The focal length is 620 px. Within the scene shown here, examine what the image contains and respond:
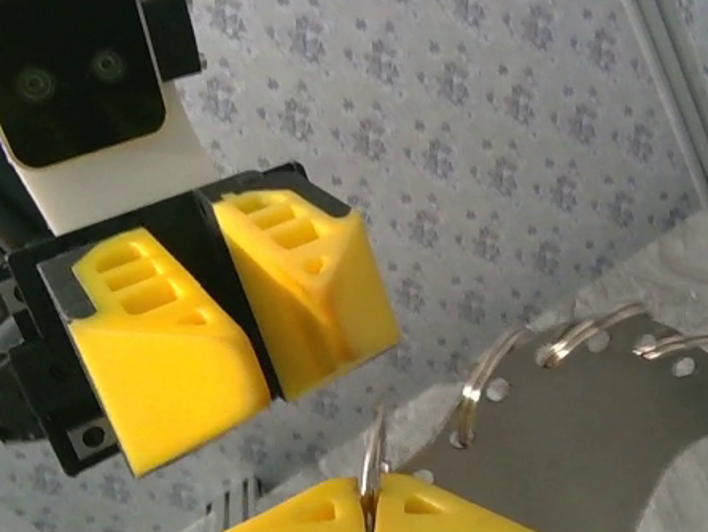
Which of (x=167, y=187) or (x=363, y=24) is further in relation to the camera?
(x=363, y=24)

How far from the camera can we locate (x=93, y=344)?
11.6 cm

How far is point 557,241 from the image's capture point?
2.644ft

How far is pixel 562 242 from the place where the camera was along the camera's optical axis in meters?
0.81

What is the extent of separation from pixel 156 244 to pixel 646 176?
2.576 feet

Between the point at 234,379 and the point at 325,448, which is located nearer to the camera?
the point at 234,379

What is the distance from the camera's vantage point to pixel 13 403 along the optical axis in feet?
0.90

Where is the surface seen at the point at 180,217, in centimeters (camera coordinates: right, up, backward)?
(-4.9, 1.4, -17.7)

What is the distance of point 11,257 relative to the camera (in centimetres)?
16.1

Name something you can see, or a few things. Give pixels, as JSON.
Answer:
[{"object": "keyring", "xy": [371, 457]}, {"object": "flat grey metal plate", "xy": [599, 434]}]

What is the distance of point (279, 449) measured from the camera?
0.83 m

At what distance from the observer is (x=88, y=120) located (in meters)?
0.17

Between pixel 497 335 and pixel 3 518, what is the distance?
596 millimetres

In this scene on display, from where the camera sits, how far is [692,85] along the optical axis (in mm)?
741

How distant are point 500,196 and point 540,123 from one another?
9.9 centimetres

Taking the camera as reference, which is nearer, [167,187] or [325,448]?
[167,187]

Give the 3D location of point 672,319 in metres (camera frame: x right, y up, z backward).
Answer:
(0.331, -0.055, -0.638)

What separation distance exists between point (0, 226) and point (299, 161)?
0.51 meters
